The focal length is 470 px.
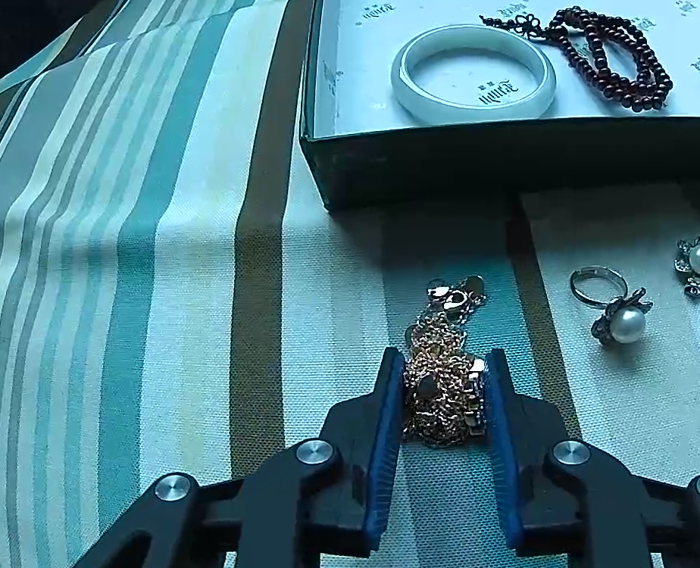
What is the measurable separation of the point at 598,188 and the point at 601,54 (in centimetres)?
6.4

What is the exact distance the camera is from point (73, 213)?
18.1cm

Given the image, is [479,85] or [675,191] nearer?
[675,191]

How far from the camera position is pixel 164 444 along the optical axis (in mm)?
131

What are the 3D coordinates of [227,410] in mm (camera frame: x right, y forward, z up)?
(-38, 133, -37)

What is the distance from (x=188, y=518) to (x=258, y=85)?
0.19 m

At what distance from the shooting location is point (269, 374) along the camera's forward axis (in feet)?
0.45

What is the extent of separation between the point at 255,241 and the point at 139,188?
6.8 cm

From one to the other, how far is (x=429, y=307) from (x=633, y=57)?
6.51 inches

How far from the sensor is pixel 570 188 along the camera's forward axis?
14.8 cm

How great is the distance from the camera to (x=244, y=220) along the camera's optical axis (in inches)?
6.39

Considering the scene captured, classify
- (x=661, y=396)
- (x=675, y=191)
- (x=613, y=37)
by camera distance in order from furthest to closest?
(x=613, y=37) → (x=675, y=191) → (x=661, y=396)

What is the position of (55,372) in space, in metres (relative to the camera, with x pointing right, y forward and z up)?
(-0.112, 0.148, -0.034)

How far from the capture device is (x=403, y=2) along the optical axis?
22.0cm

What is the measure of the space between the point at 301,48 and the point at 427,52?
0.219 feet

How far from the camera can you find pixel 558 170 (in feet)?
0.46

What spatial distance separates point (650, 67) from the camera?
0.16 m

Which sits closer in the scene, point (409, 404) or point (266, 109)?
point (409, 404)

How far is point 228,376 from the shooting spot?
0.14 metres

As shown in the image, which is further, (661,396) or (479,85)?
(479,85)

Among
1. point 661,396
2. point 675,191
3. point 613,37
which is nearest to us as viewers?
point 661,396

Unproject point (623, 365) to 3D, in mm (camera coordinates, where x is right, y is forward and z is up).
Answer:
(79, 118, -26)

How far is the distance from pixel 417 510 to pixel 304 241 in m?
0.09
